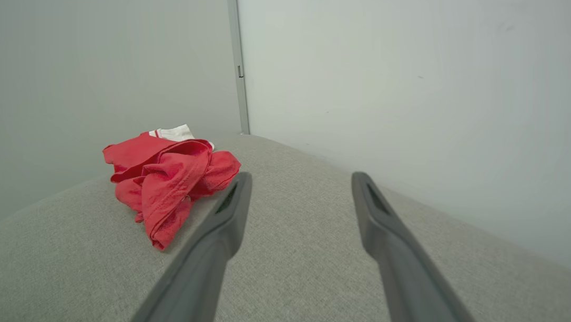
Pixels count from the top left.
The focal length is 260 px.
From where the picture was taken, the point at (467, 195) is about 46cm away.
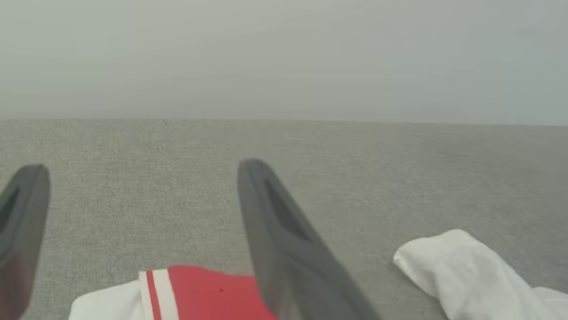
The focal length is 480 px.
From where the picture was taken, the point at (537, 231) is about 40cm away.
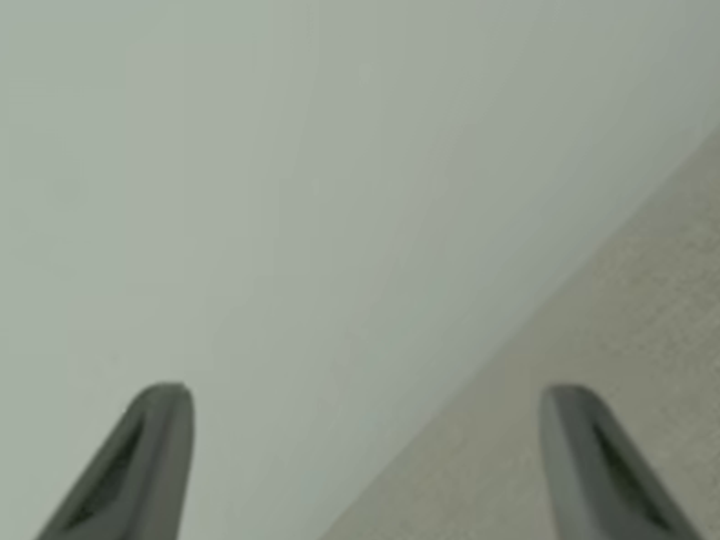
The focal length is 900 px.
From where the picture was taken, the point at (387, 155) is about 59cm away.
